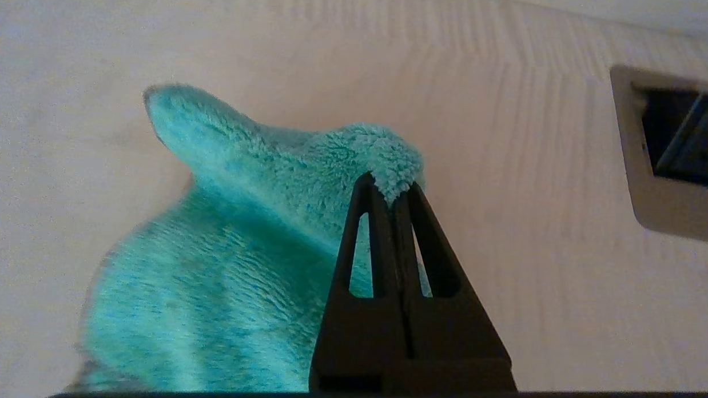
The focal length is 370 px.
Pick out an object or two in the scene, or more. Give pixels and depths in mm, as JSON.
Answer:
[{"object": "cloth", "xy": [232, 268], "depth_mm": 161}, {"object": "tabletop", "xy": [536, 222], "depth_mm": 223}, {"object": "wall socket", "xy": [673, 148], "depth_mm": 234}]

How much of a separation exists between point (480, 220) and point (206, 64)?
0.22 m

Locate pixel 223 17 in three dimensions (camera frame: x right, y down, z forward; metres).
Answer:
(-0.101, -0.141, 0.285)

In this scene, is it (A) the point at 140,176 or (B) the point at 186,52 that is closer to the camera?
(A) the point at 140,176

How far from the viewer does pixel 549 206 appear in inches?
8.98

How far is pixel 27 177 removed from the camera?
0.21 m

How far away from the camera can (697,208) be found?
0.23 meters

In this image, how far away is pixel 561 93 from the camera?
10.60 inches

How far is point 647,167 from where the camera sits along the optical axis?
24.2 centimetres

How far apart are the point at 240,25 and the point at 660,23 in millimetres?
323

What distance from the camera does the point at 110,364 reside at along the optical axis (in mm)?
155

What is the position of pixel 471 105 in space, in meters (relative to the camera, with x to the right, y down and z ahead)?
(0.084, -0.067, 0.261)

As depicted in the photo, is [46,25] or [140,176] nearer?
[140,176]

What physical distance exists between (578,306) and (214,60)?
0.28 metres

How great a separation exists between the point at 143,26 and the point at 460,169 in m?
0.26

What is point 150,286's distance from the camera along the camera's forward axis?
160 millimetres

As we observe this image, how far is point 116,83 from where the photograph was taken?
0.25 metres
